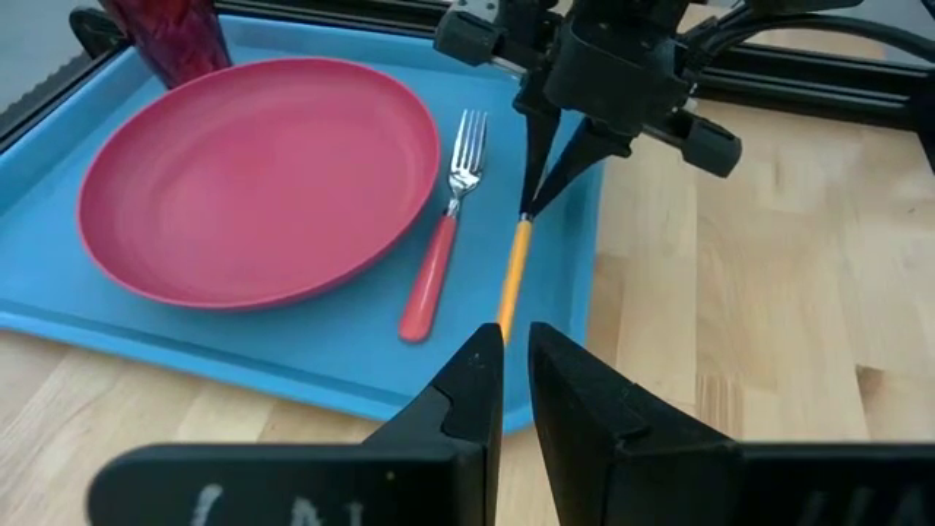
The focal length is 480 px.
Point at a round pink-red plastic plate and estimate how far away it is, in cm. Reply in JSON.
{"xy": [257, 187], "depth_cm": 36.4}
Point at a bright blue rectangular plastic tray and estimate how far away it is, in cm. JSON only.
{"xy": [313, 351], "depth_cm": 29.2}
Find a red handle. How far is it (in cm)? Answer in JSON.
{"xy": [427, 291], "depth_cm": 30.7}
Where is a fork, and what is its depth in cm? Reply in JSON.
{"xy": [472, 130], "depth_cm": 39.6}
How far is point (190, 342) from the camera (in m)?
0.294
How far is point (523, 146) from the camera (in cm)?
39.7
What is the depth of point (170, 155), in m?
0.374
